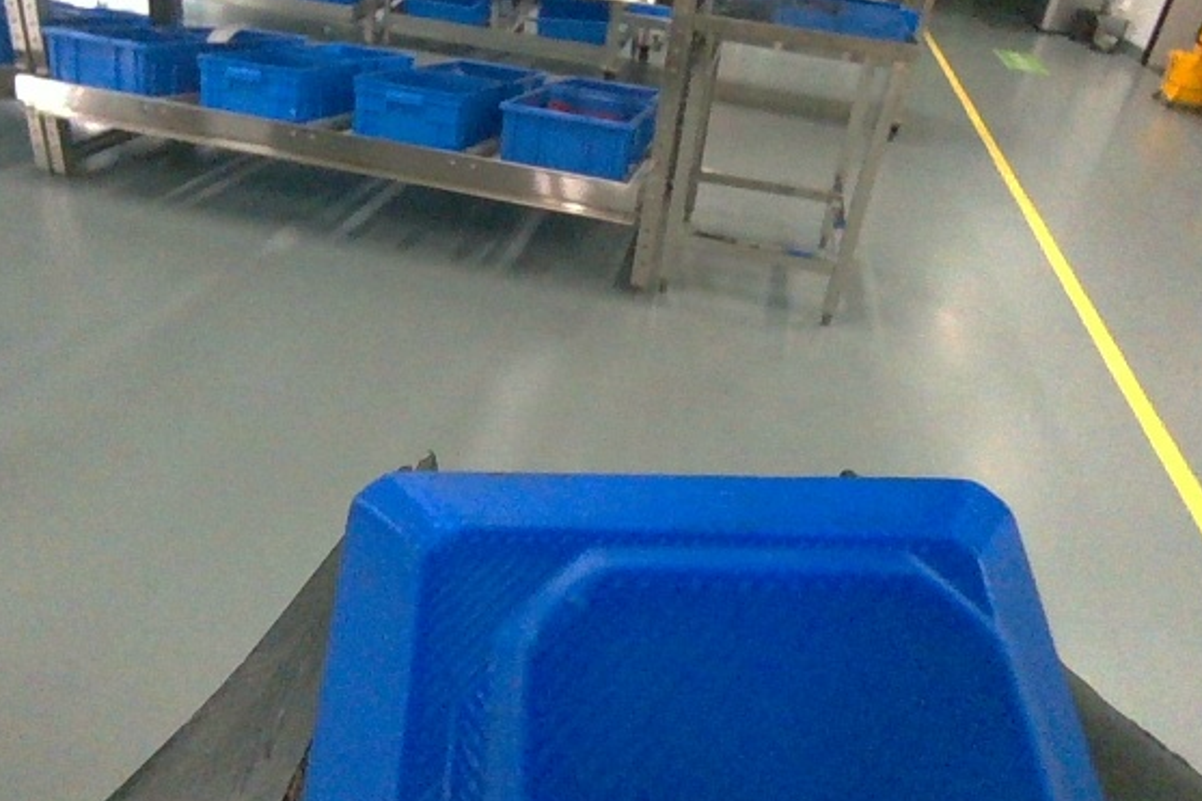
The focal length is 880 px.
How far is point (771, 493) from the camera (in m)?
0.067
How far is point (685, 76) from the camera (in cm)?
228.5
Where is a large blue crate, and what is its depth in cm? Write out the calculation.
Position in the image: (588, 128)
Edge pixels: (506, 117), (649, 136)
Apparent span = √((649 - 506)² + (136 - 117)²) = 144 px
Physical span ≈ 39.0 cm
Distance = focal length × physical span / apparent span = 880 × 39.0 / 144 = 238.3 cm
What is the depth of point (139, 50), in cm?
241.3
